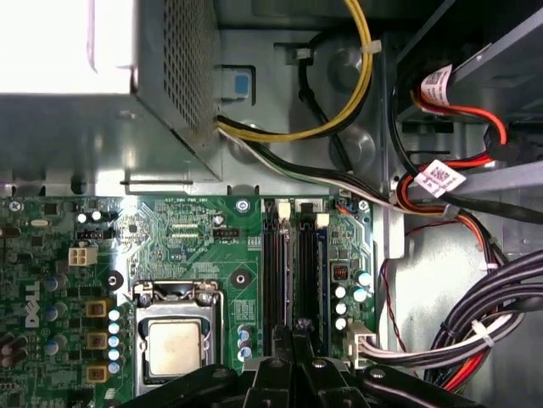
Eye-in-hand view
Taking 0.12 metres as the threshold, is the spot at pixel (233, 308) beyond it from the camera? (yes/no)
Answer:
Yes.
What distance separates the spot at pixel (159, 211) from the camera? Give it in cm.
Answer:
Around 20.0 centimetres.
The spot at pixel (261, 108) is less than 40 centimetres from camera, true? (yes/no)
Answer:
Yes.
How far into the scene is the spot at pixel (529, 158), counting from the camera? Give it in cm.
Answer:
Around 12.8 centimetres.
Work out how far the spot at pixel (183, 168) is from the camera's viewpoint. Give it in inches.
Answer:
Around 6.0 inches.
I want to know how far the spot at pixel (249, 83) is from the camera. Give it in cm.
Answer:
Around 21.5 centimetres.
